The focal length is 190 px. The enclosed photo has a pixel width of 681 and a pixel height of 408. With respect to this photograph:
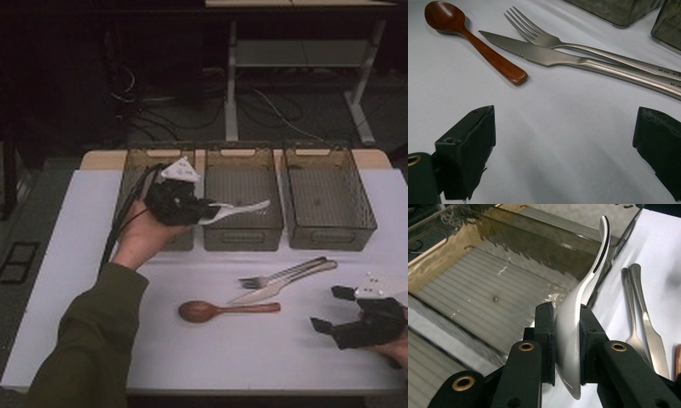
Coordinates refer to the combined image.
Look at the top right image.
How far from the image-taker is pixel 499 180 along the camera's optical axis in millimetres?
114

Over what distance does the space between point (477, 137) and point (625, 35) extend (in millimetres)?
180

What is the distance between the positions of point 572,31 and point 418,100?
165 mm

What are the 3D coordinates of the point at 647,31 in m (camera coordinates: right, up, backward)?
(0.107, 0.074, -0.191)

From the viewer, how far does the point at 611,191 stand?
0.10 meters

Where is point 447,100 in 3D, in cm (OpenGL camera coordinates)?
(-8.4, 0.2, -15.9)

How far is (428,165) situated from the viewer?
5.8cm

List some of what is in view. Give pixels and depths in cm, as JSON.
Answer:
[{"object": "knife", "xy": [587, 64], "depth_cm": 16.2}, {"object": "wooden spoon", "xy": [474, 45], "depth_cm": 19.3}, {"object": "fork", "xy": [586, 49], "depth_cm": 17.6}]

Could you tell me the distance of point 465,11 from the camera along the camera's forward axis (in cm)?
25.3

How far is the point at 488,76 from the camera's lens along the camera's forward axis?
0.17 meters

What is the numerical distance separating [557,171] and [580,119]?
0.134 ft

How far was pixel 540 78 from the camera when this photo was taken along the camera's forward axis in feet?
0.54

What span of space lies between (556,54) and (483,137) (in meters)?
0.12

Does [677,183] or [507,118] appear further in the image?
[507,118]

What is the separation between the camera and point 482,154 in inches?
2.99

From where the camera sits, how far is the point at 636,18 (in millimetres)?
196

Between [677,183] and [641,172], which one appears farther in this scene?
[641,172]

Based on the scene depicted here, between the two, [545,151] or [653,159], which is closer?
[653,159]
